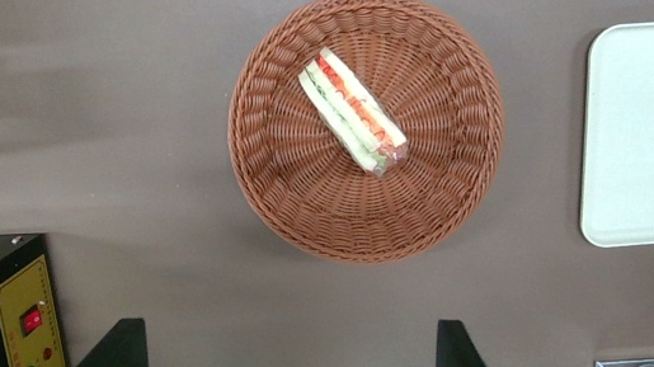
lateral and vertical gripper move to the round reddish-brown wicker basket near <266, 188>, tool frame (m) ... 0.060 to the left and 0.035 down
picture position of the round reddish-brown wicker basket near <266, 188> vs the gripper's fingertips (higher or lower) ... higher
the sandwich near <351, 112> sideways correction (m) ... 0.032 to the right
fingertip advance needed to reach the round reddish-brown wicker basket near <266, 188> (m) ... 0.391
